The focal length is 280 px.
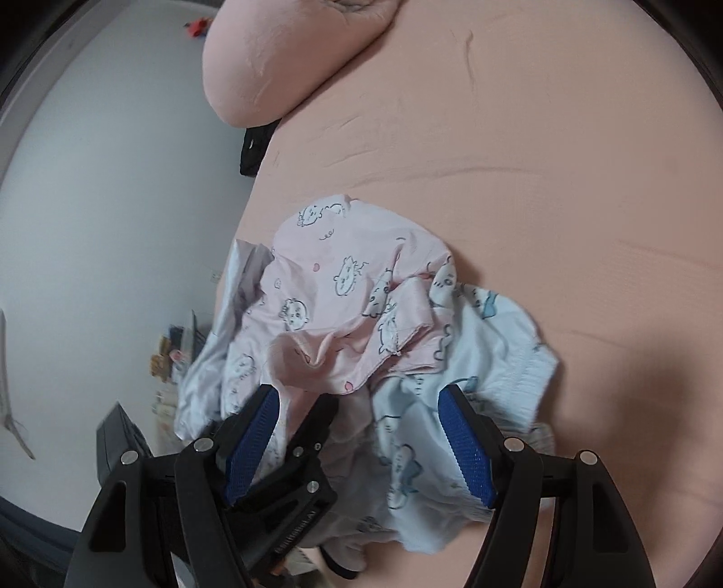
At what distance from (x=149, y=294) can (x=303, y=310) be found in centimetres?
199.1

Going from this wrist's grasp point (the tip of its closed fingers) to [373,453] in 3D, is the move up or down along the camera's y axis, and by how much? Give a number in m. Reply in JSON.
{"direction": "down", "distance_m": 0.066}

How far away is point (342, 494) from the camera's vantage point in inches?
7.29

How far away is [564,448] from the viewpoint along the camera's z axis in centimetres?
11.1

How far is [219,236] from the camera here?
6.439 feet

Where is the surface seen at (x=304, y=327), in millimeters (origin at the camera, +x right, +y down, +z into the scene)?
(-60, 17, 305)

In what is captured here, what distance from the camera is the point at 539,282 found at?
0.480 feet

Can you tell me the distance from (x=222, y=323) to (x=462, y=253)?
0.305m

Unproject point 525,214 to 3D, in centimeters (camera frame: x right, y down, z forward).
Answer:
(11.6, -6.8, 15.9)

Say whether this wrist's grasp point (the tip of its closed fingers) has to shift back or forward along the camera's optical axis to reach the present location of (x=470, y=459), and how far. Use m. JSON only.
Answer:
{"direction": "back", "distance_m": 0.051}

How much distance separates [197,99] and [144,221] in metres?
1.071

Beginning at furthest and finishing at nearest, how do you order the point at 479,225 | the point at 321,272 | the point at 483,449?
the point at 321,272 > the point at 479,225 > the point at 483,449

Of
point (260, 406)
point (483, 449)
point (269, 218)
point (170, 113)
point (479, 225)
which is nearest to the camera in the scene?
point (483, 449)

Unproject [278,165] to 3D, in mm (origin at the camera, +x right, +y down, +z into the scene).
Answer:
(-211, -387, 641)

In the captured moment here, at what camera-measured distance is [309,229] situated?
1.084ft

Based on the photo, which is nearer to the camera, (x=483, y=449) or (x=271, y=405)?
(x=483, y=449)

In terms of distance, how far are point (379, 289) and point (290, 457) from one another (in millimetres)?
125

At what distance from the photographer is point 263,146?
1729 millimetres

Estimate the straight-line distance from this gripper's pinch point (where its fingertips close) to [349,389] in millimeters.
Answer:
49

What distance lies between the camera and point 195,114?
1.483m

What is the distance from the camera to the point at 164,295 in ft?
5.664

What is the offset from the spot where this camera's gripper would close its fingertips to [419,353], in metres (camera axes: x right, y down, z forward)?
(0.033, -0.014, 0.022)

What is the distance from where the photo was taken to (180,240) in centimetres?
174.3

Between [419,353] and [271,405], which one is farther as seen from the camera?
[419,353]

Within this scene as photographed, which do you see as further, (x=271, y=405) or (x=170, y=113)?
(x=170, y=113)

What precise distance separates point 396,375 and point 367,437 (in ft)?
0.187

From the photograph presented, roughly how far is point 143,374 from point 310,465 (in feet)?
7.425
